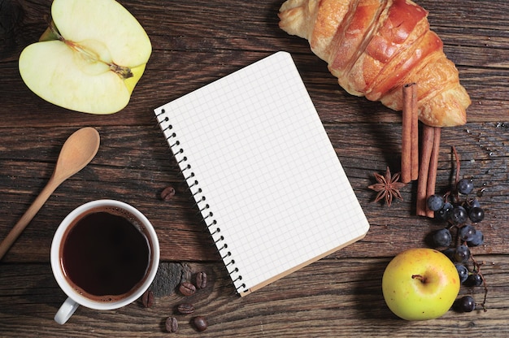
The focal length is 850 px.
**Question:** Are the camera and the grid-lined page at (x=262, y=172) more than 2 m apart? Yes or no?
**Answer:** no

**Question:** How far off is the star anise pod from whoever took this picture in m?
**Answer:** 0.722 m

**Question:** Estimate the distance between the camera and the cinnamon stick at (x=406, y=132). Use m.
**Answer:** 0.704 m

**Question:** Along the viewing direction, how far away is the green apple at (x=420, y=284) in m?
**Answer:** 0.690 m

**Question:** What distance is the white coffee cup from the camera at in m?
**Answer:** 0.682 m

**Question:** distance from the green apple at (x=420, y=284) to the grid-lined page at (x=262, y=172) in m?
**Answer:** 0.159 m

